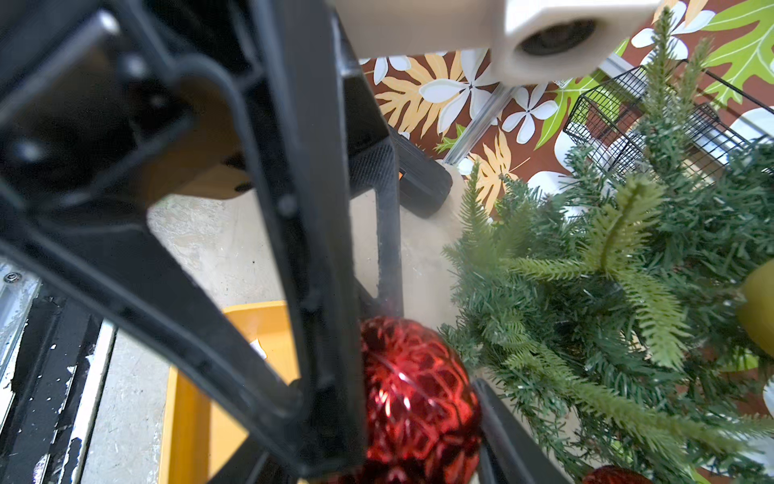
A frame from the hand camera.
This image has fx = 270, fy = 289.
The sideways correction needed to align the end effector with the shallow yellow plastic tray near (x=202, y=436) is 16.7 cm left.
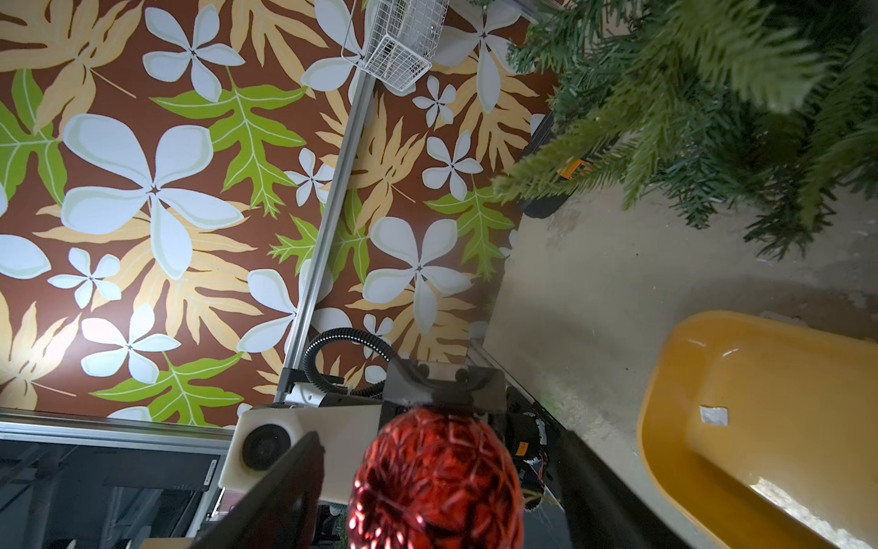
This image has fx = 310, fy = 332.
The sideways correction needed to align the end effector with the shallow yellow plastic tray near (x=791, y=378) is 29.9 cm right.
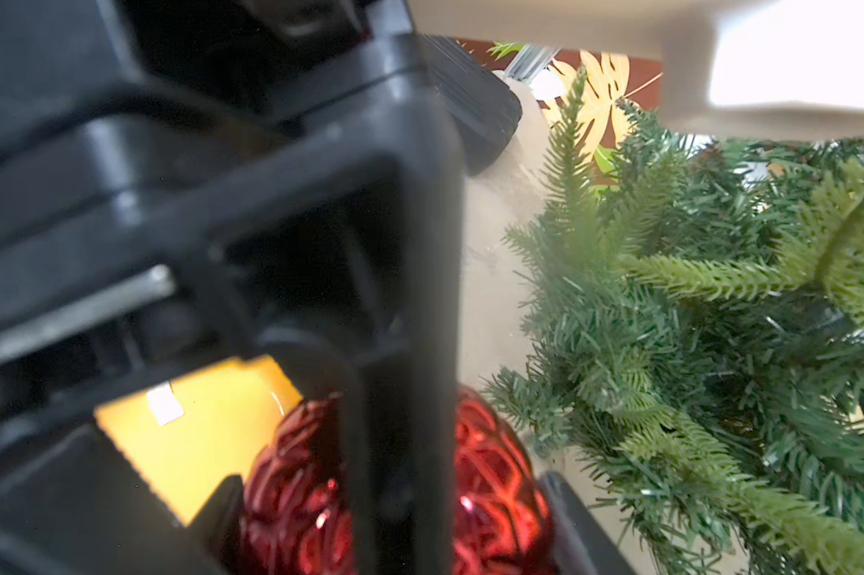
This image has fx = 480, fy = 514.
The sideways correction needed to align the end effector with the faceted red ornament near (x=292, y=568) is 1.5 cm left.
